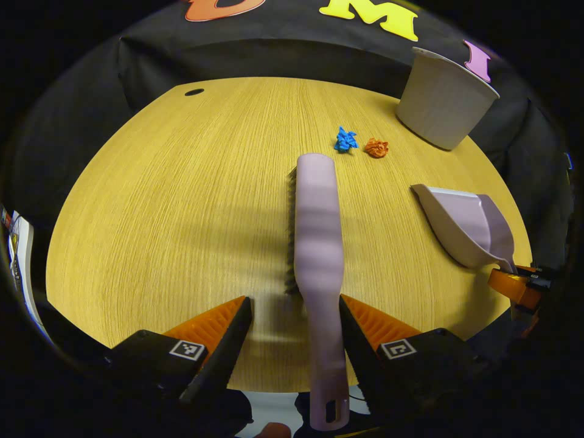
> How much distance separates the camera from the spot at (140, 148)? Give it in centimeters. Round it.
around 23 centimeters
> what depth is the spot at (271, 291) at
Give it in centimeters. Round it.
around 15 centimeters
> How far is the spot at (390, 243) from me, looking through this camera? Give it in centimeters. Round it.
around 18 centimeters
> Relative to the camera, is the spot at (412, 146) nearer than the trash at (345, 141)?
nope
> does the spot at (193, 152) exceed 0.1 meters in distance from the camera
yep
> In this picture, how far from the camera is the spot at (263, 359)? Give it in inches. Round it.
around 5 inches
